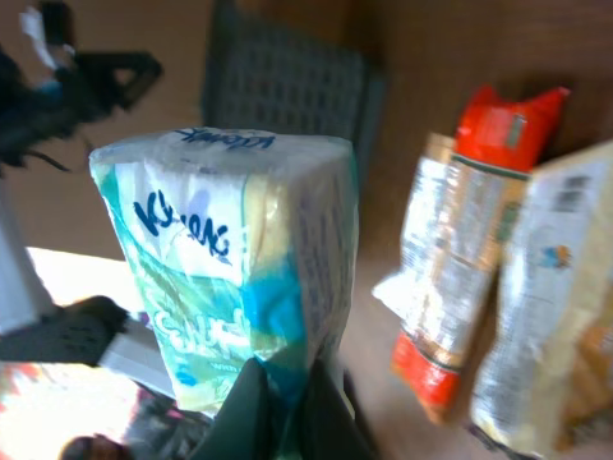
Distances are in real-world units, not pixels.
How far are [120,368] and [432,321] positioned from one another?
36.5cm

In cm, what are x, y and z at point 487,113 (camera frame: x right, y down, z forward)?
(14.7, -9.5, 34.4)

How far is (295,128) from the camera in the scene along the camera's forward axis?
0.647 metres

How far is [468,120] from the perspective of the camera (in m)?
0.361

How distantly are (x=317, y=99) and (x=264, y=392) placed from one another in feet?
2.017

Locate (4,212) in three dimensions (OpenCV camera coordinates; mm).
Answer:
(-351, -20, 459)

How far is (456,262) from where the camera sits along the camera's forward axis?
0.375 m

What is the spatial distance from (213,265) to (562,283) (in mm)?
240

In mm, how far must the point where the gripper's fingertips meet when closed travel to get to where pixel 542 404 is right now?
219

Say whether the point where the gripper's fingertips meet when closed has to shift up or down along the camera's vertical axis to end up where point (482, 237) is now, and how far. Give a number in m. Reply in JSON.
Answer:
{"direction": "up", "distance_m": 0.029}

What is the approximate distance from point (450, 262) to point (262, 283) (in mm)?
326

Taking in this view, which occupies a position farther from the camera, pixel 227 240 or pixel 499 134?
pixel 499 134

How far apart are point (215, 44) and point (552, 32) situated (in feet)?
1.313

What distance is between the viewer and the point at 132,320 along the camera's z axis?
20.23 inches

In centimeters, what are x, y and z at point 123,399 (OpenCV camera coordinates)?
(-133.9, 123.6, 294.4)

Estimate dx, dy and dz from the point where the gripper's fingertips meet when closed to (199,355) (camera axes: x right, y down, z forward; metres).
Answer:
(-0.022, -0.002, 0.010)

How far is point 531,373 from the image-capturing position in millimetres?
255

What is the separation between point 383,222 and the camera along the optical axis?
595mm

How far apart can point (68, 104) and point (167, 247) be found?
0.445 m

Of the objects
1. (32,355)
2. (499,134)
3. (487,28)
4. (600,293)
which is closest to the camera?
(600,293)

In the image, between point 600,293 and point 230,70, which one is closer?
point 600,293

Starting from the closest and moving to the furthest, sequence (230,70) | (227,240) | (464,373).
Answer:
(227,240) < (464,373) < (230,70)

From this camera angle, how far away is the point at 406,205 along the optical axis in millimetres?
537

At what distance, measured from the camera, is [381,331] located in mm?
559

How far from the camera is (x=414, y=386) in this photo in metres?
0.413

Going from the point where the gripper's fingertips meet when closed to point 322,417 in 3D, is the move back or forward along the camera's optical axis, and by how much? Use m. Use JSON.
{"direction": "back", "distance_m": 0.027}

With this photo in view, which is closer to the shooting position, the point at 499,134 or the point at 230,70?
the point at 499,134
